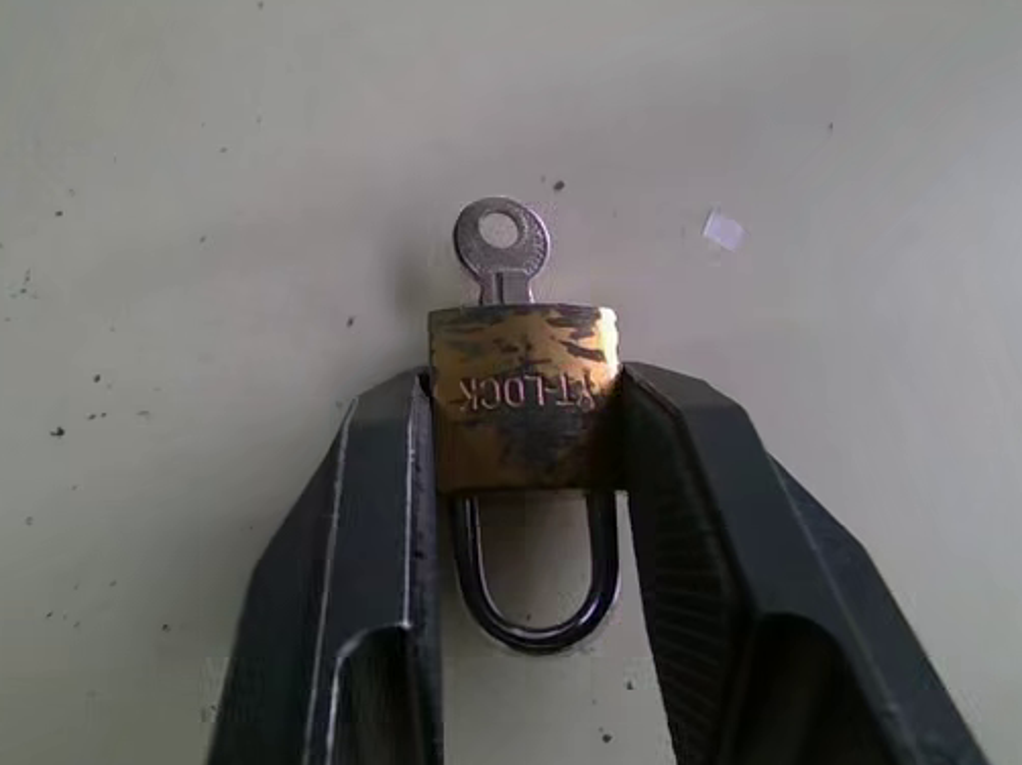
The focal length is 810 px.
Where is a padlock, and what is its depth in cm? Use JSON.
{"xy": [526, 373], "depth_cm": 9.3}
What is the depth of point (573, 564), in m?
0.097
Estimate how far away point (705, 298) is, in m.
0.116
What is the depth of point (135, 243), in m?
0.113
